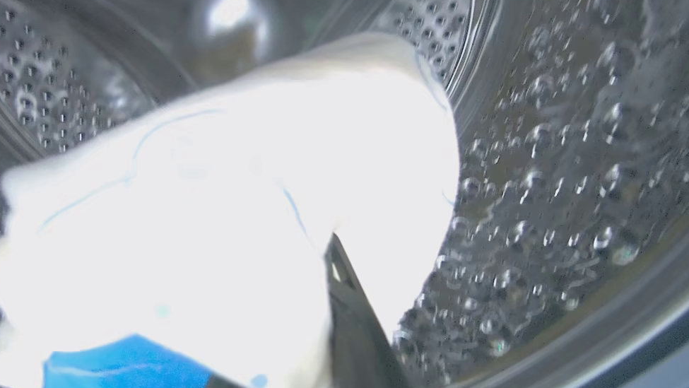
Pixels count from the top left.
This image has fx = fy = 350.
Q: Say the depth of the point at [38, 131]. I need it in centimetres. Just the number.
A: 28.6
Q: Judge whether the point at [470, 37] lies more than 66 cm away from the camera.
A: nope
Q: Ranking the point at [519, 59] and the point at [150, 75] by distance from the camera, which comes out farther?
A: point at [519, 59]
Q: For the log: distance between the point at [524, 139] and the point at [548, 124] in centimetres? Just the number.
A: 2.4
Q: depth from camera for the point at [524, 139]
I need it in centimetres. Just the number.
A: 33.5
